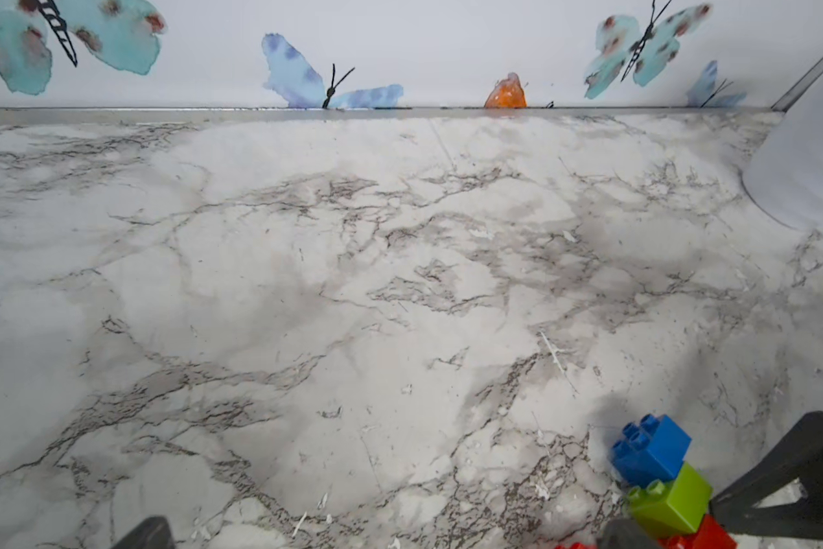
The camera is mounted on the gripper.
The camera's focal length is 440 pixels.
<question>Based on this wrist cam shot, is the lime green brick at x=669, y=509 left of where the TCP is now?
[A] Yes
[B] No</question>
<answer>[B]</answer>
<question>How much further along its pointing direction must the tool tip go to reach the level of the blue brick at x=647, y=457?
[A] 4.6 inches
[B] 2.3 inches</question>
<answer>[A]</answer>
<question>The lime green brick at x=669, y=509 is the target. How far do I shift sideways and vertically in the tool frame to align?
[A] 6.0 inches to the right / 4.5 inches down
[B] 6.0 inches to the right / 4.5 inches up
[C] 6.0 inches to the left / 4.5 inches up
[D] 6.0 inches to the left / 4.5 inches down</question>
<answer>[A]</answer>
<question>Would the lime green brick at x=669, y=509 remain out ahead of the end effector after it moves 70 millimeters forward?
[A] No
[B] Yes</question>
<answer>[B]</answer>
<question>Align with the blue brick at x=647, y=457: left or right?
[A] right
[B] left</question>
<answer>[A]</answer>
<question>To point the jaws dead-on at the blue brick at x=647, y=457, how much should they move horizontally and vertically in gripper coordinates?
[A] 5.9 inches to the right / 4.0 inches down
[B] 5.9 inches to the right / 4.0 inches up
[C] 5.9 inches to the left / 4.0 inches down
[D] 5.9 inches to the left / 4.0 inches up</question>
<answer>[A]</answer>
